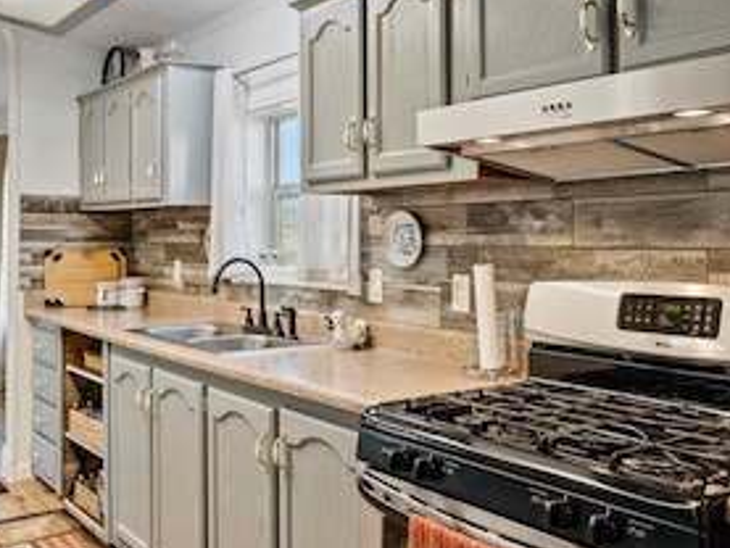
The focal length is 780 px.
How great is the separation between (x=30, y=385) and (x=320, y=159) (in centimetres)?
235

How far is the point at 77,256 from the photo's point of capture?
4067 mm

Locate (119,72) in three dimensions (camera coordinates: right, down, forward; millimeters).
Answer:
(-1358, -1115, 4145)

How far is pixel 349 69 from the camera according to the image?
7.60ft

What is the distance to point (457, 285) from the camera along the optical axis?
7.93ft

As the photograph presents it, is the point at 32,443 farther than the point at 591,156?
Yes

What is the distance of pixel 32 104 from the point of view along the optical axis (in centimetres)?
400

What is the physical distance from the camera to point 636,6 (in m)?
1.62

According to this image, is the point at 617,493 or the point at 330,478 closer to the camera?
the point at 617,493

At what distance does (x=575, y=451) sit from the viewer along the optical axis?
137cm

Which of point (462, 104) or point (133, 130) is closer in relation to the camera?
point (462, 104)

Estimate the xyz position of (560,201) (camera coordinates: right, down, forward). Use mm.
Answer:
(516, -202, 2190)

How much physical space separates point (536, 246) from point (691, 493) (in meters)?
1.15

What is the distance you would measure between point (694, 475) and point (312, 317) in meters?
1.94

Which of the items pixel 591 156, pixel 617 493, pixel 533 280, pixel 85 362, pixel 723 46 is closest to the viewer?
pixel 617 493

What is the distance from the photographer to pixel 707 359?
5.65ft

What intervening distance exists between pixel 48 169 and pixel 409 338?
8.16 feet

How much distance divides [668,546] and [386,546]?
0.66 meters

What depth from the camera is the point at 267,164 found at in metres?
3.51

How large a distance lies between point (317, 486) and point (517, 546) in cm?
68

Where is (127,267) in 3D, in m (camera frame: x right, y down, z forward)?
(-1.36, -0.04, 4.35)

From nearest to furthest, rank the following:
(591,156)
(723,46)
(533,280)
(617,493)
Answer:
1. (617,493)
2. (723,46)
3. (591,156)
4. (533,280)

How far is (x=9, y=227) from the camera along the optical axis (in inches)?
162
